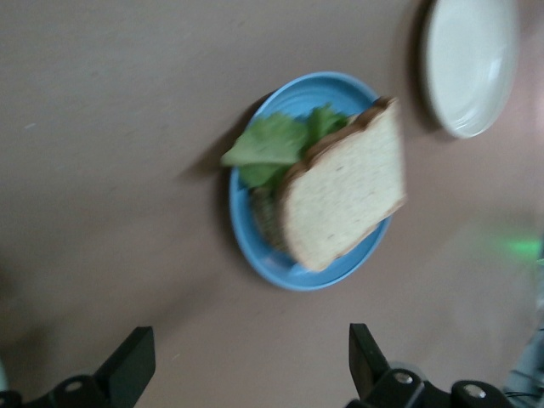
Prompt: With point (228, 145) as zero, what's the depth of point (468, 195) in cm?
Response: 23.1 cm

Prompt: Distance to point (390, 306) exceeds distance to point (263, 197) by how much in cm?
Response: 16.3 cm

Prompt: depth of point (217, 126)
In cm, please.
Response: 26.3 cm

